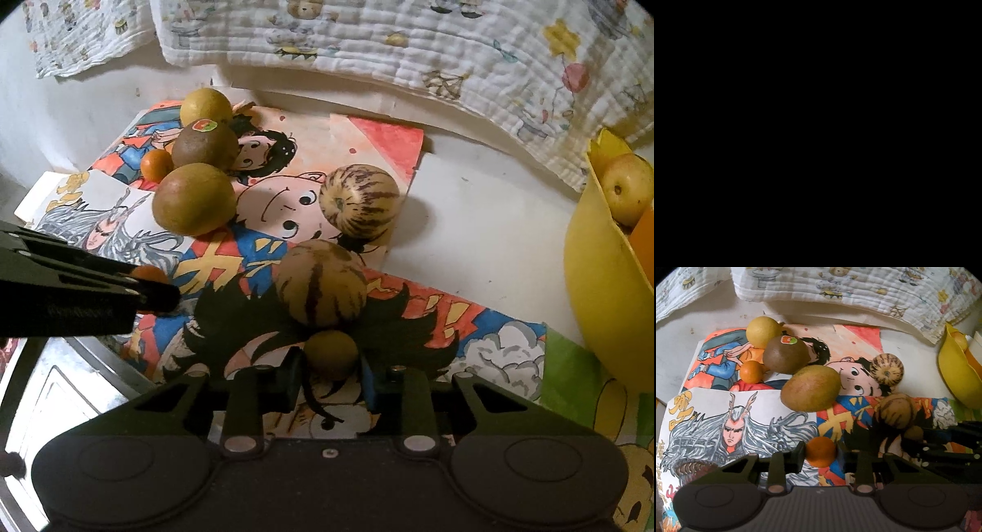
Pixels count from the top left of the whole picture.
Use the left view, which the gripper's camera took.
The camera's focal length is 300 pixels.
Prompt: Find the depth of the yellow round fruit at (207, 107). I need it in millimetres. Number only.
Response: 251

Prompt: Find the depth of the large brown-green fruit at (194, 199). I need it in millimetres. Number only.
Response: 185

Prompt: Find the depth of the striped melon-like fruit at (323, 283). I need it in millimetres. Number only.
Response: 152

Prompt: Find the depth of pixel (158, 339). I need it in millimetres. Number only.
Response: 178

